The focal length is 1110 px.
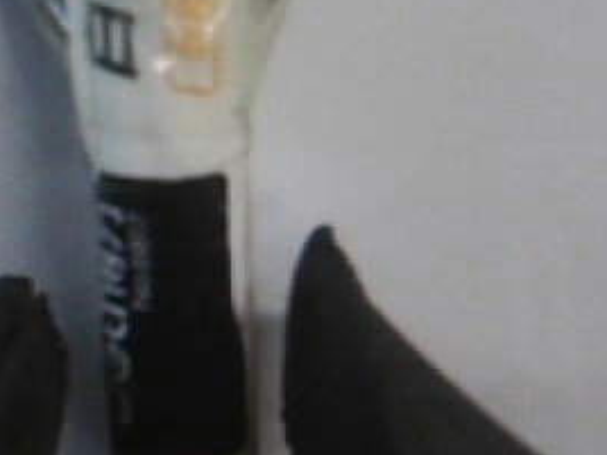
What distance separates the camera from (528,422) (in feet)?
0.459

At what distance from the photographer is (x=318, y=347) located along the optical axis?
0.109m

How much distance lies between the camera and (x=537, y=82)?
0.402ft

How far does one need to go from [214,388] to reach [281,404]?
0.020 m

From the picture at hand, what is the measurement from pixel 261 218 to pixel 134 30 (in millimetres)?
39

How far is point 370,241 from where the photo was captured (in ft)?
0.415

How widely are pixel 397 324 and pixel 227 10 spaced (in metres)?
0.053

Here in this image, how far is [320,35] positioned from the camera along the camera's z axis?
4.55 inches

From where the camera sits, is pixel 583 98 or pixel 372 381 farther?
pixel 583 98

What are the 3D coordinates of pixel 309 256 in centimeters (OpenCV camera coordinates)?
(0.1, 0.3, 11.7)

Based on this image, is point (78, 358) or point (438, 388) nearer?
point (438, 388)

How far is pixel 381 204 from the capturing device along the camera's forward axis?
0.125 meters

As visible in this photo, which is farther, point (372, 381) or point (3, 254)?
point (3, 254)

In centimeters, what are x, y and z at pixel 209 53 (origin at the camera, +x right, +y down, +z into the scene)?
(-0.8, -1.4, 9.0)

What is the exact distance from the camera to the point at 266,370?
131 mm

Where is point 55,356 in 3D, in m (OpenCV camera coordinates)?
(-0.025, 0.013, 0.112)

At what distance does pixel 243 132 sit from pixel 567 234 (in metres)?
0.050

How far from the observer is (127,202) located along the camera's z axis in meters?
0.094

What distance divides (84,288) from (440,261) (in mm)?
40

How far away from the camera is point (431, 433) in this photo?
0.089 meters

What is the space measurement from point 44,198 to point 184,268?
0.027 meters
